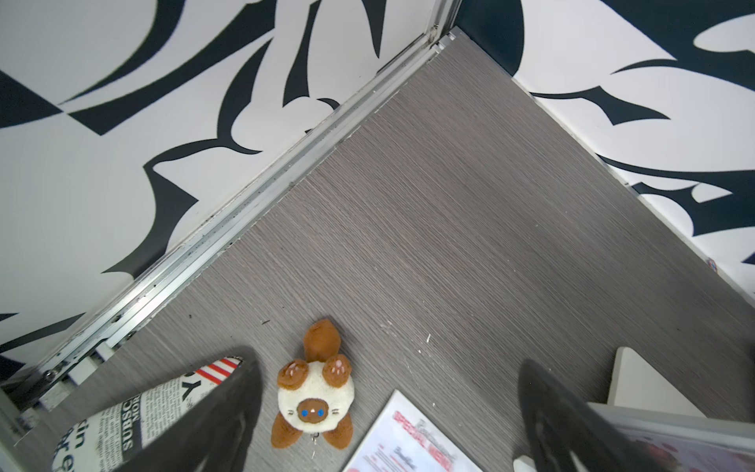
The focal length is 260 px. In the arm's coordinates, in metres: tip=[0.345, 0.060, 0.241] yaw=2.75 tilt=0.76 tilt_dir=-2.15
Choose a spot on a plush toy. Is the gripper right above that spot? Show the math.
Plush toy: at (315, 386)
Where the gripper would land: (352, 329)
Offset right in the picture: about -0.036 m
Offset up in the picture: about -0.046 m
Picture right, in the arm's axes = (cos(yaw), sin(yaw)) = (cos(2.75), sin(2.75)) = (-0.924, 0.382)
Picture up, in the arm's axes = (-sin(yaw), cos(yaw)) = (-0.382, -0.924)
Move = offset right * picture right + offset up * picture up = -0.036 * (-0.924, 0.382) + (-0.046) * (-0.382, -0.924) = (0.051, 0.029) m
Goal = tip + move = (0.345, 0.060) + (0.051, 0.029) = (0.396, 0.089) m
Length of the move = sqrt(0.051^2 + 0.029^2) = 0.059 m
Lined up (within 0.02 m)? 0.059 >= 0.02, so no
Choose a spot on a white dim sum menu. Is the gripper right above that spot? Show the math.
White dim sum menu: at (405, 445)
Where the gripper would land: (352, 329)
Offset right in the picture: about 0.060 m
Offset up in the picture: about -0.113 m
Picture right, in the arm's axes = (cos(yaw), sin(yaw)) = (cos(2.75), sin(2.75)) = (-0.924, 0.382)
Picture up, in the arm's axes = (-sin(yaw), cos(yaw)) = (-0.382, -0.924)
Move = offset right * picture right + offset up * picture up = 0.060 * (-0.924, 0.382) + (-0.113) * (-0.382, -0.924) = (-0.012, 0.127) m
Goal = tip + move = (0.345, 0.060) + (-0.012, 0.127) = (0.333, 0.187) m
Length of the move = sqrt((-0.012)^2 + 0.127^2) = 0.128 m
Lined up (within 0.02 m)? 0.128 >= 0.02, so no
